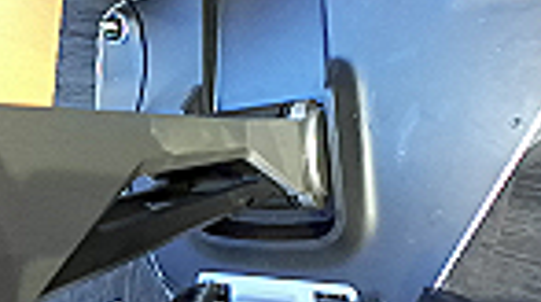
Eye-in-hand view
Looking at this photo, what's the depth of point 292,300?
40.5 cm

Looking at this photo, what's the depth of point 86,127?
13.1 cm

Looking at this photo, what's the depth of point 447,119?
35.6 cm

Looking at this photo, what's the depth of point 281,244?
39.8 cm

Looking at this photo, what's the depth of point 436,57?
36.4 cm

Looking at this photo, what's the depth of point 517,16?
33.8 cm

